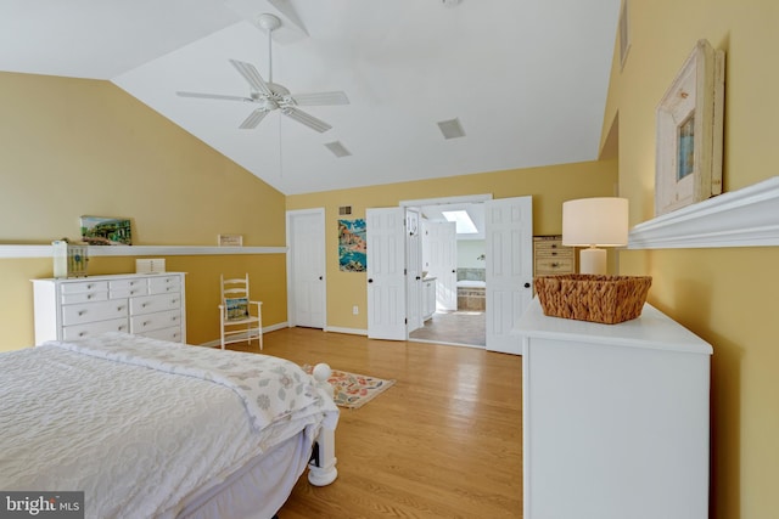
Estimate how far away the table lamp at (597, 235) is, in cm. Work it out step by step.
Edges: (596, 197), (596, 274)
Physical size ≈ 31.3 cm
Size in the image = 274 - 197 = 77 px
Focal length ≈ 350 px
Depth = focal length × physical size / size in the image = 350 × 31.3 / 77 = 142.3 cm
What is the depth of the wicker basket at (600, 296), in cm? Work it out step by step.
Edges: (533, 287), (649, 290)
Physical size ≈ 33.1 cm
Size in the image = √((649 - 533)² + (290 - 287)²) = 116 px
Depth = focal length × physical size / size in the image = 350 × 33.1 / 116 = 99.9 cm
